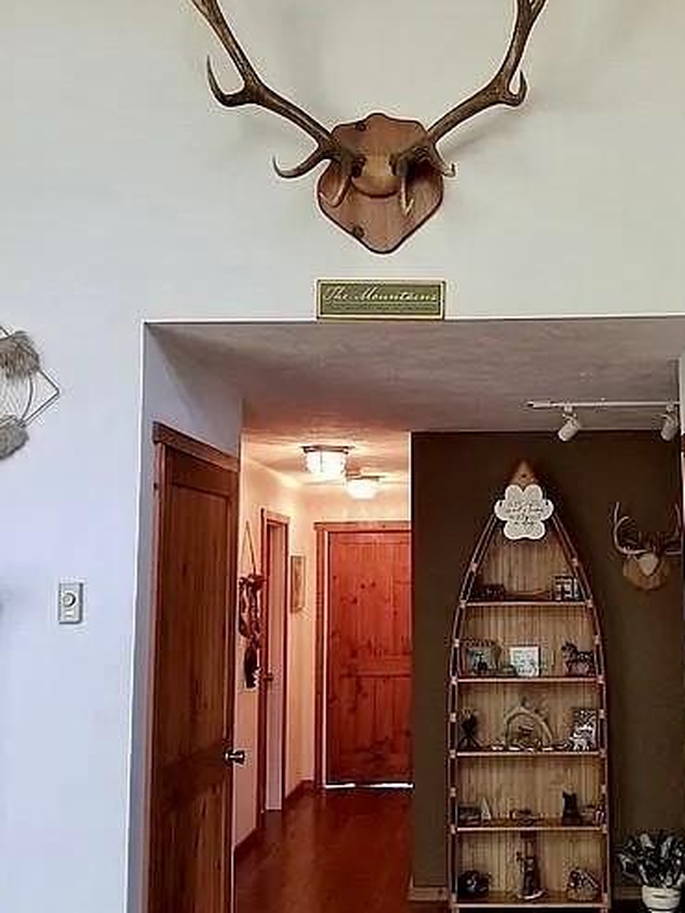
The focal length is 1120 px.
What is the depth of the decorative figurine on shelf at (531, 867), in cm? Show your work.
Endpoints: (527, 833), (531, 902)
Real size ≈ 33.2 cm
Apparent size = √((531 − 527)² + (902 − 833)²) = 69 px
Depth = focal length × real size ÷ apparent size = 1120 × 33.2 ÷ 69 = 538.9 cm
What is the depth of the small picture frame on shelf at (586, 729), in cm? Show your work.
Endpoints: (584, 706), (584, 752)
Real size ≈ 22.6 cm
Apparent size = 752 − 706 = 46 px
Depth = focal length × real size ÷ apparent size = 1120 × 22.6 ÷ 46 = 550.3 cm
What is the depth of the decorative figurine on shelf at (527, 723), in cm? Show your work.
Endpoints: (523, 696), (523, 751)
Real size ≈ 27.5 cm
Apparent size = 751 − 696 = 55 px
Depth = focal length × real size ÷ apparent size = 1120 × 27.5 ÷ 55 = 560.0 cm
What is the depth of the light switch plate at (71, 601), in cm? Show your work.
Endpoints: (71, 582), (70, 626)
Real size ≈ 12.7 cm
Apparent size = √((71 − 70)² + (626 − 582)²) = 44 px
Depth = focal length × real size ÷ apparent size = 1120 × 12.7 ÷ 44 = 323.3 cm
